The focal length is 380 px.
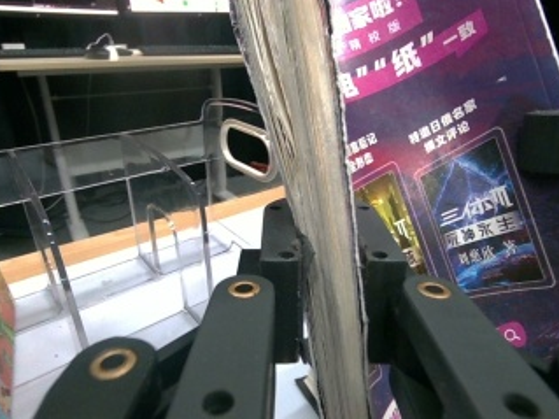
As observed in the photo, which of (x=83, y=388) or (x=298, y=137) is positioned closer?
(x=83, y=388)

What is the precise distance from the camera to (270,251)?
0.086 metres

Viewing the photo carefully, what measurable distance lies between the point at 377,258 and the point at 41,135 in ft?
5.943

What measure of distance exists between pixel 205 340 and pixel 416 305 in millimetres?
37

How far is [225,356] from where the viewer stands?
0.190 ft

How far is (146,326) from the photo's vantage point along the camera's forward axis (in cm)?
33.1

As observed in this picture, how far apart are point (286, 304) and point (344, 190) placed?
28mm

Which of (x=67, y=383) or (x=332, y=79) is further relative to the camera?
(x=332, y=79)

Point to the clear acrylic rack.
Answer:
(162,227)

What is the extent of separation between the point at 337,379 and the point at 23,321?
29.4cm

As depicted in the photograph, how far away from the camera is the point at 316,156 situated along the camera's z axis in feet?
0.268

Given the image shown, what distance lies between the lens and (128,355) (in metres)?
0.059

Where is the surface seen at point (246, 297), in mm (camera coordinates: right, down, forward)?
(-6, 17, 73)

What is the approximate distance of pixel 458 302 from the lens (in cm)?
6.8

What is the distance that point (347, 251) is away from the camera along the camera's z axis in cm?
8.2

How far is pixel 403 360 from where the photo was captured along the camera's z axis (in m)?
0.073

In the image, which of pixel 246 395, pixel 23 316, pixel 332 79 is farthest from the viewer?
pixel 23 316

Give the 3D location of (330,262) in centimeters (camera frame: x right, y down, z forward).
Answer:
(1.1, 1.2, 8.4)
